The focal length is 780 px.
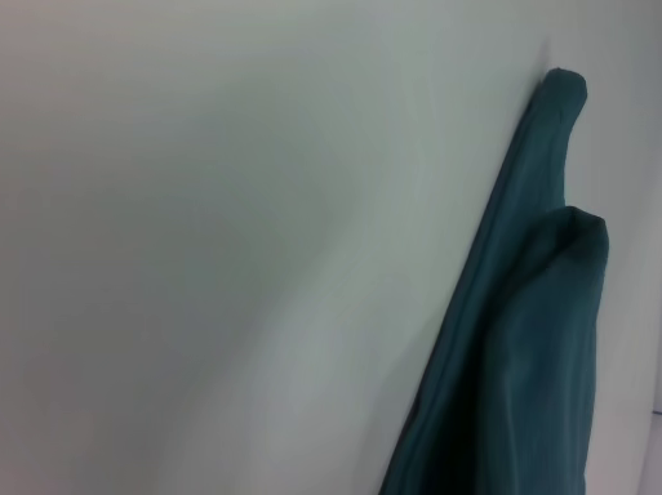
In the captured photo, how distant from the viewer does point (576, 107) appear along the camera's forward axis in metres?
0.319

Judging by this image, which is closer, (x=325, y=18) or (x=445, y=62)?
(x=325, y=18)

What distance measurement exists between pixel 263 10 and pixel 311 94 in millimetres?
23

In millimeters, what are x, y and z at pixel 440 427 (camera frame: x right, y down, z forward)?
(32, 53, 236)

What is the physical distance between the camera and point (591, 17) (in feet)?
1.320

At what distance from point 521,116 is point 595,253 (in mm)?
58

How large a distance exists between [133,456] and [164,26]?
2.45 inches

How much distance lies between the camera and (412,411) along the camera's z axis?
22.7cm

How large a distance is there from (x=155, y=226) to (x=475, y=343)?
0.538 feet

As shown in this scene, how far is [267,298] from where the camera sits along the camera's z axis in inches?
5.70

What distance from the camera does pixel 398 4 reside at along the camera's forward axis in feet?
0.597

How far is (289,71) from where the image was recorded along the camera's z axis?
14.1cm

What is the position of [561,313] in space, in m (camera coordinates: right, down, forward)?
(0.078, 0.022, 0.271)

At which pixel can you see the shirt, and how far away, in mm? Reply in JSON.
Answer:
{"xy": [531, 370], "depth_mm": 253}

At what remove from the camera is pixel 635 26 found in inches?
21.73

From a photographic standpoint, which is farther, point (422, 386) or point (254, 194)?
point (422, 386)

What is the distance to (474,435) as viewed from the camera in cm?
24.2

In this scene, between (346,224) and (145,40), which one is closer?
(145,40)
